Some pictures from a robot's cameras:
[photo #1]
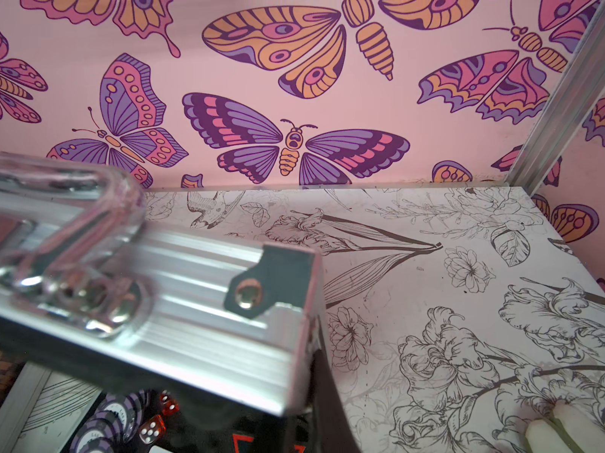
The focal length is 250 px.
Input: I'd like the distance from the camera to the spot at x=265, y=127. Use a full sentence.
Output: In camera coordinates, the spot at x=265, y=127 has a depth of 0.430 meters.
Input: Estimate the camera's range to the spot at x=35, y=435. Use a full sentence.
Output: From the lens, the spot at x=35, y=435 is about 0.245 meters away.
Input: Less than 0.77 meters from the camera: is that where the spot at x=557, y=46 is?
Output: yes
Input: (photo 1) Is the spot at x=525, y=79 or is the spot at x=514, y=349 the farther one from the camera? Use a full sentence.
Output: From the camera's viewpoint, the farther of the spot at x=525, y=79 and the spot at x=514, y=349 is the spot at x=525, y=79.
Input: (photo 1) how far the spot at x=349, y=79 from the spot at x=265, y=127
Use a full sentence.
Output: The estimated distance from the spot at x=265, y=127 to the spot at x=349, y=79 is 0.151 meters.
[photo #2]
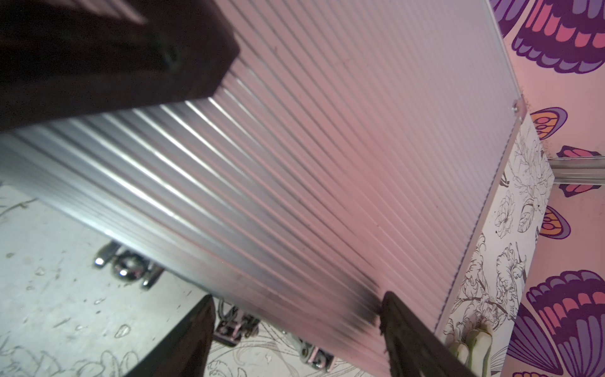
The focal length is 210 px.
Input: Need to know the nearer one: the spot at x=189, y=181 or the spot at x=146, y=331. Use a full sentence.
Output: In the comparison between the spot at x=189, y=181 and the spot at x=146, y=331, the closer to the camera is the spot at x=189, y=181.
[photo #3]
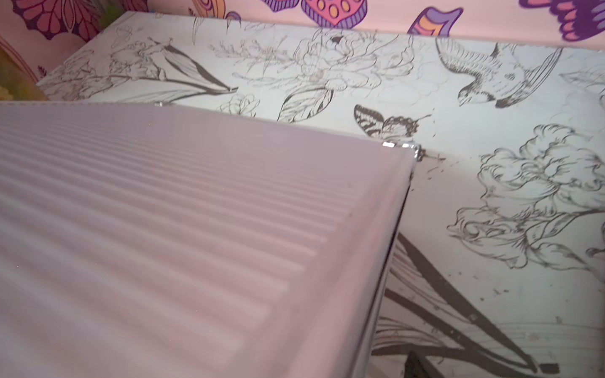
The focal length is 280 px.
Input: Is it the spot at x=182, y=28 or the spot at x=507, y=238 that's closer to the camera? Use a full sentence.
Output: Of the two, the spot at x=182, y=28 and the spot at x=507, y=238, the one nearest the camera is the spot at x=507, y=238.
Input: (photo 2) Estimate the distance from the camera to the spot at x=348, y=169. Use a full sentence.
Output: The distance between the camera and the spot at x=348, y=169 comes out to 0.092 meters.
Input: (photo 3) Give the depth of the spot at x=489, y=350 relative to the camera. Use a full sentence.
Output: The distance between the lens and the spot at x=489, y=350 is 0.156 meters.
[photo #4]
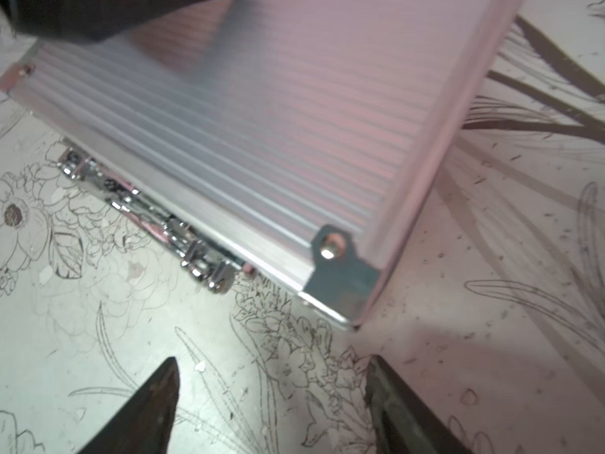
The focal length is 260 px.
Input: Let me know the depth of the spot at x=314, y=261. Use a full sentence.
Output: The image puts the spot at x=314, y=261 at a depth of 0.071 meters.
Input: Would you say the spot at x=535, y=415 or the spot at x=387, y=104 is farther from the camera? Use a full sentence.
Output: Of the spot at x=535, y=415 and the spot at x=387, y=104, the one with the larger depth is the spot at x=535, y=415.
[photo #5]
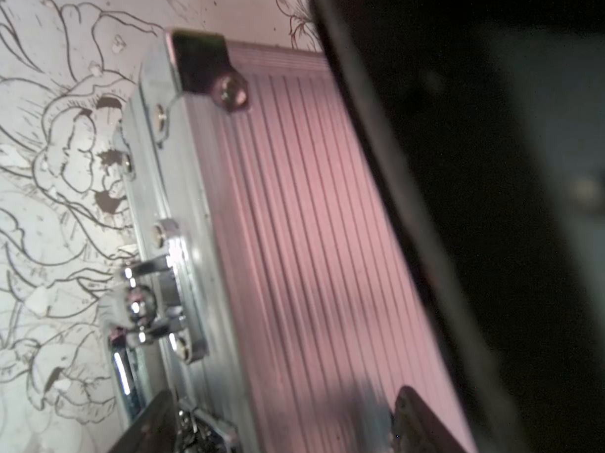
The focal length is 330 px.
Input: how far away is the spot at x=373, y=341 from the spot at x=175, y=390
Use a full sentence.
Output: The distance from the spot at x=175, y=390 to the spot at x=373, y=341 is 0.058 meters.
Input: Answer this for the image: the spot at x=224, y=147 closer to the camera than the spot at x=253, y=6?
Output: yes
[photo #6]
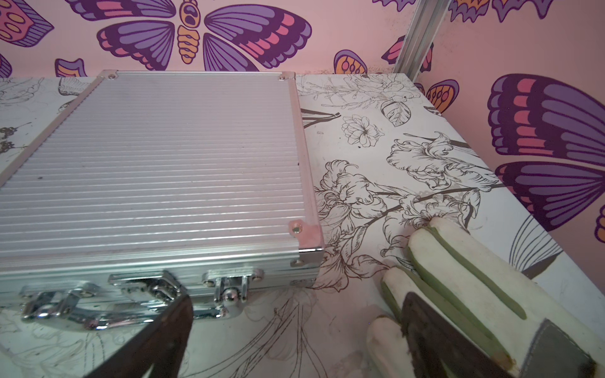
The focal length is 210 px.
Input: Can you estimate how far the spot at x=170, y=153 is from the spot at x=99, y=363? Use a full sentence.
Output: The 3D distance between the spot at x=99, y=363 and the spot at x=170, y=153 comes to 0.133 meters.
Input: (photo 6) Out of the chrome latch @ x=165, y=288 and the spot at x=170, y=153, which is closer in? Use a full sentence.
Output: Out of the chrome latch @ x=165, y=288 and the spot at x=170, y=153, closest to the camera is the chrome latch @ x=165, y=288.
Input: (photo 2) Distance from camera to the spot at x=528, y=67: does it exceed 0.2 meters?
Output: yes
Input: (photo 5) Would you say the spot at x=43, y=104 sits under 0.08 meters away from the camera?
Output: no
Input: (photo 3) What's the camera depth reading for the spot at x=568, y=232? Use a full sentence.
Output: The spot at x=568, y=232 is at a depth of 0.187 meters.
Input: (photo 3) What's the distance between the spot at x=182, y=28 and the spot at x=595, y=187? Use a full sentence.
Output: A string stretched from the spot at x=182, y=28 to the spot at x=595, y=187 would measure 0.515 meters.
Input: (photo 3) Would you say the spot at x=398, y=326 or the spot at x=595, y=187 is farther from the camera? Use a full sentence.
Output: Of the spot at x=398, y=326 and the spot at x=595, y=187, the camera is farther from the spot at x=595, y=187.
